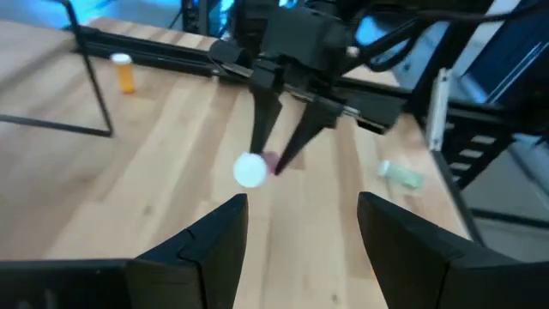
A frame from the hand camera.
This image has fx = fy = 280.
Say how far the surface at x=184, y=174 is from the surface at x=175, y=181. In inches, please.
0.6 in
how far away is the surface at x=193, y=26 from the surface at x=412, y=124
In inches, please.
84.1 in
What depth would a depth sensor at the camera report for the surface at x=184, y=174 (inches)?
14.8 in
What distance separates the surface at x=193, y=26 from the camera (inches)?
87.0 in
